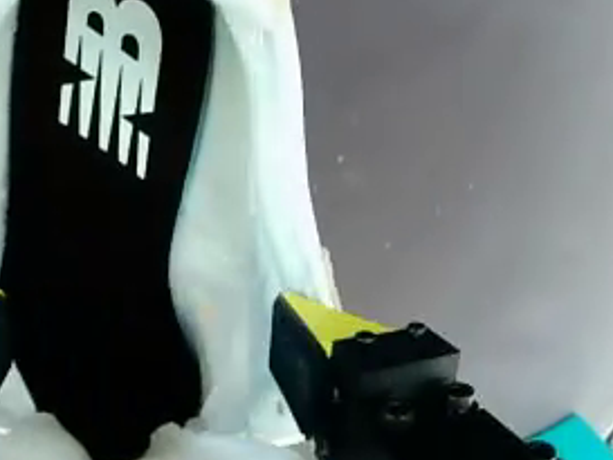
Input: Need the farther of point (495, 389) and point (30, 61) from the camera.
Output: That would be point (495, 389).
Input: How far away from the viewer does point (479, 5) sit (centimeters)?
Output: That's 20.8 centimeters.
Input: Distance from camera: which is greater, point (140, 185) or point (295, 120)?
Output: Point (140, 185) is the more distant one.
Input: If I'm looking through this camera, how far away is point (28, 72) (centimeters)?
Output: About 11.2 centimeters.
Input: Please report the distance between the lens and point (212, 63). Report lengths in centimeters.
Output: Approximately 13.0 centimeters.
